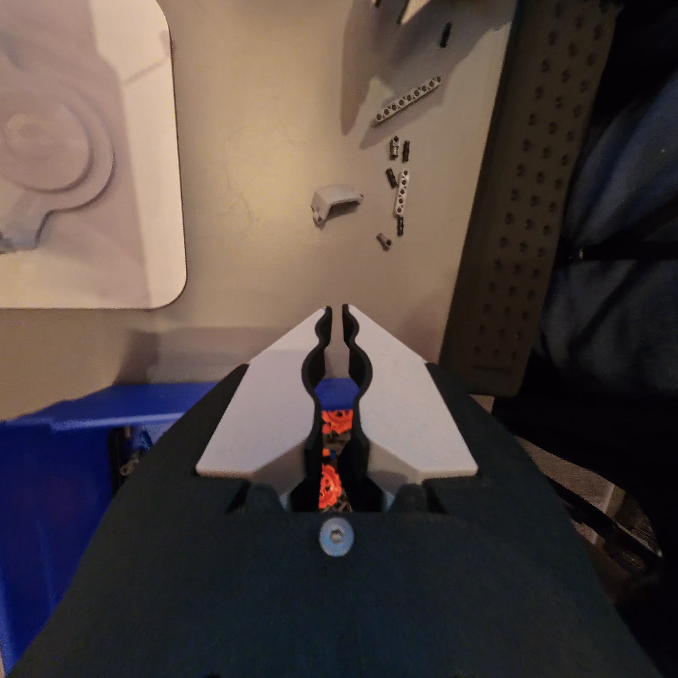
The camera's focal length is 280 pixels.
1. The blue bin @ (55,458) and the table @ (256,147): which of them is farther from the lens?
The table
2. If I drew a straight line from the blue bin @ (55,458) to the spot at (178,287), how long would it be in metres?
0.140 meters
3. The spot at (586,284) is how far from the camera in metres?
0.271 meters
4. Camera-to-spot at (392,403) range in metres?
0.080 meters
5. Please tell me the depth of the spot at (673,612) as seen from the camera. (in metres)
0.242 meters
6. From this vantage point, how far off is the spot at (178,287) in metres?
0.235 meters
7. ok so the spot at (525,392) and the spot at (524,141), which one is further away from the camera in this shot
The spot at (525,392)
